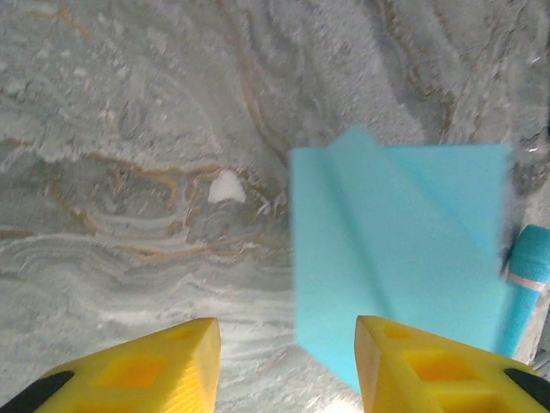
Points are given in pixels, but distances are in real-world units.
Say how far pixel (522,199) is from pixel (264,23). -> 377 mm
Say which is more distant from the camera: pixel (264,23) or pixel (102,377). -> pixel (264,23)
Give me the range from the camera to pixel (282,297). -> 225 mm
